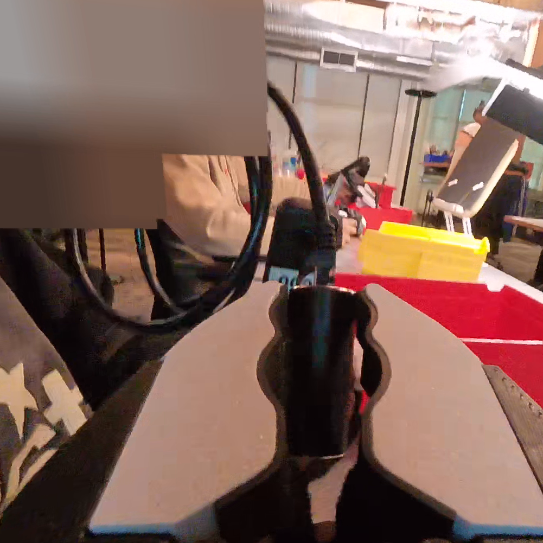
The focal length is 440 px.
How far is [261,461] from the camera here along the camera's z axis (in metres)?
0.070

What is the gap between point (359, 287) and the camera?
22.44 inches

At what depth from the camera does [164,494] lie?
2.62 inches

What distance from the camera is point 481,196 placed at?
1148 mm

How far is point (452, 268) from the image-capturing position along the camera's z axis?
0.958 meters

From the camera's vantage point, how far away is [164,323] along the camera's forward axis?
29.5 centimetres

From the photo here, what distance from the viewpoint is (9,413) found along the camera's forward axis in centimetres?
27.5
